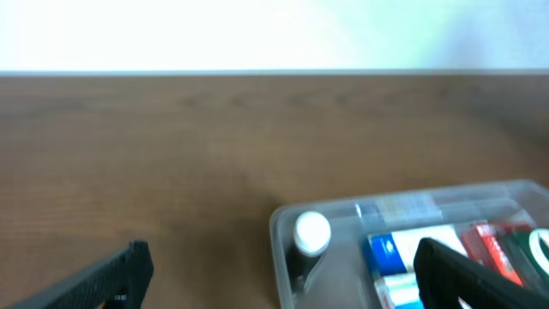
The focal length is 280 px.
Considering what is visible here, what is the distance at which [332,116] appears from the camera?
0.53 meters

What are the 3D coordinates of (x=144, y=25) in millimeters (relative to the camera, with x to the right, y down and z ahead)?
(-235, -230, 489)

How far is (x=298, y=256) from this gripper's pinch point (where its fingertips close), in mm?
162

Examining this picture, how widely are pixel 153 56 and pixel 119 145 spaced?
20.1 centimetres

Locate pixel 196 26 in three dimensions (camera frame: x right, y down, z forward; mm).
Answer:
(-146, -234, 502)

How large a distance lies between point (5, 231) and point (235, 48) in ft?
1.45

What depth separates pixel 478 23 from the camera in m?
0.58

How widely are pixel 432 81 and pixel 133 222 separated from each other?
2.181 ft

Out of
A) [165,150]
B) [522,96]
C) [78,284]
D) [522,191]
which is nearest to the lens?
[78,284]

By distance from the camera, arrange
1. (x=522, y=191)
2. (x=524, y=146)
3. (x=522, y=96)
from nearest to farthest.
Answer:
(x=522, y=191), (x=524, y=146), (x=522, y=96)

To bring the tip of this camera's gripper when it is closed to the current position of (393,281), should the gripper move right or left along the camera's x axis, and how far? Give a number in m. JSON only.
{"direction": "right", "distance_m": 0.124}

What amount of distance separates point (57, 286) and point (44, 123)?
20.15 inches

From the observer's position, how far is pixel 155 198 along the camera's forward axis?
0.38 meters

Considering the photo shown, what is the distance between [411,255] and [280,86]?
1.285 ft

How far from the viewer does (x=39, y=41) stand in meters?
0.48

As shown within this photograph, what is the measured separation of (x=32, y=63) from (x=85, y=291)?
24.98 inches

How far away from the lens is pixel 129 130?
456mm

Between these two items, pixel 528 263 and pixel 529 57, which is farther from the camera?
pixel 529 57

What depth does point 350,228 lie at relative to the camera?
0.32m

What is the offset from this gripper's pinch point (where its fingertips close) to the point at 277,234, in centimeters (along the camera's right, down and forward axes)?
(0.1, 3.7, 15.2)

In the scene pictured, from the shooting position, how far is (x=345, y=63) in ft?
1.98

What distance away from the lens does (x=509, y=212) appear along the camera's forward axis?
0.34 m

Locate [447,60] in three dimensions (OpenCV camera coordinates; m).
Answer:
(0.391, -0.218, 0.635)

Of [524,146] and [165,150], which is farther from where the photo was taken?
[524,146]

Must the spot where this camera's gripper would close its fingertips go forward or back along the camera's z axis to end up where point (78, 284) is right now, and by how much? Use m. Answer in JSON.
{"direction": "back", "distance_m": 0.028}

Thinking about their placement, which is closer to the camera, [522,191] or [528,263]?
[528,263]

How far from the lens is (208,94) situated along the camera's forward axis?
1.752 ft
